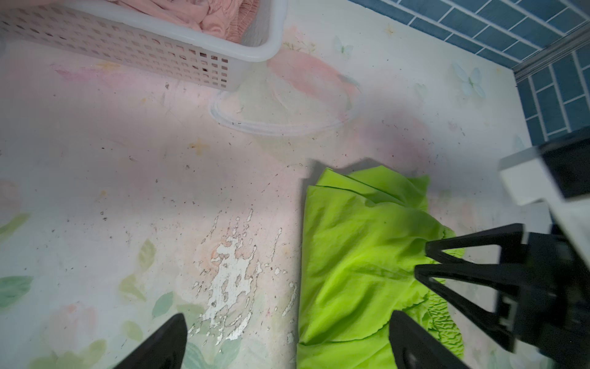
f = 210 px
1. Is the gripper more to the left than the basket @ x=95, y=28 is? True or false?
False
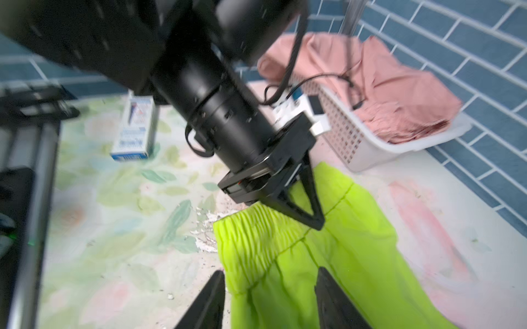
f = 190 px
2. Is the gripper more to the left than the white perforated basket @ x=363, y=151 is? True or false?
True
